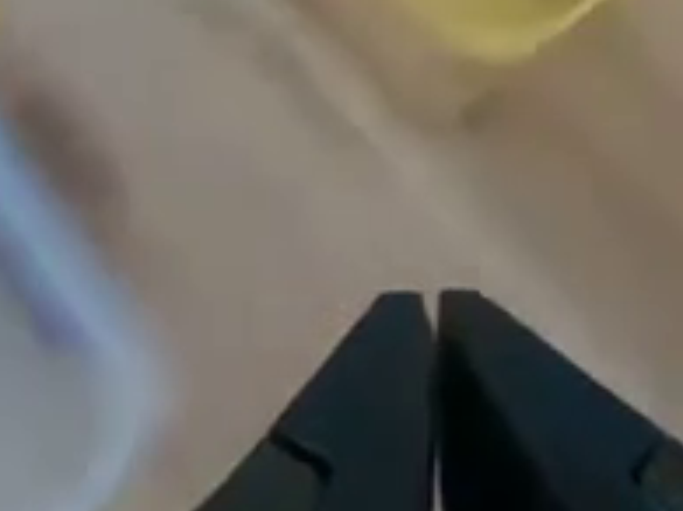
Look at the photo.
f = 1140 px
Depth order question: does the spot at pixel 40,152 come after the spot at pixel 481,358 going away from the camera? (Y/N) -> Y
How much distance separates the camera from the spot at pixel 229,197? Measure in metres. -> About 0.268 m from the camera.
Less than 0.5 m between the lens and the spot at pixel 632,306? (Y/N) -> Y
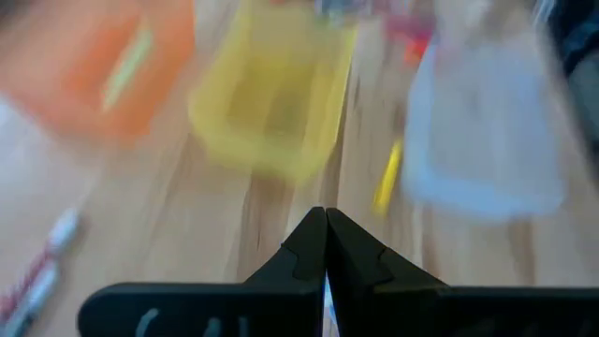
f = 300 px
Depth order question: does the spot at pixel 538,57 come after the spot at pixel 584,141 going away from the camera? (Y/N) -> Y
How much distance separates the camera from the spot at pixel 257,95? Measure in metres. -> About 0.349 m from the camera.
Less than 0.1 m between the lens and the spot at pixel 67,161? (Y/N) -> N
